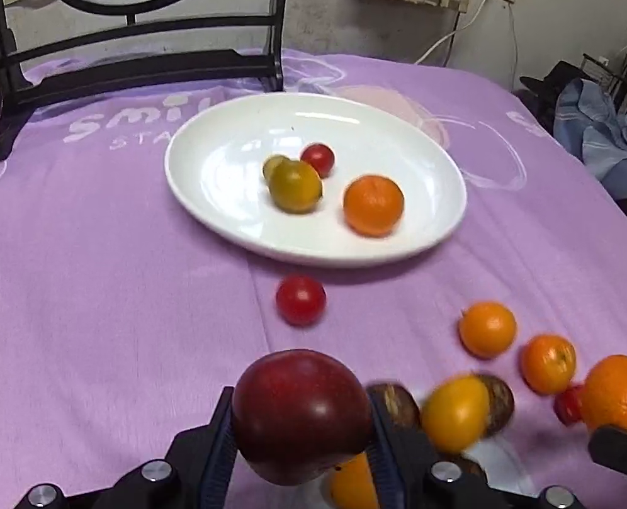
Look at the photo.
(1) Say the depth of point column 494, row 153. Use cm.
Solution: I'd estimate 42.7 cm.
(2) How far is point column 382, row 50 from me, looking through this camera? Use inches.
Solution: The depth is 41.9 in.
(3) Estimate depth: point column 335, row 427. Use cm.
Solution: Its depth is about 8.6 cm.
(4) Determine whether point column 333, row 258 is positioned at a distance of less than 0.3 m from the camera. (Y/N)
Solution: Y
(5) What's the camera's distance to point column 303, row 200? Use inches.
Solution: Point column 303, row 200 sits about 11.3 in away.
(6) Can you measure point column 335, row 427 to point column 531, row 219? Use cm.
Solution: Approximately 35.4 cm.
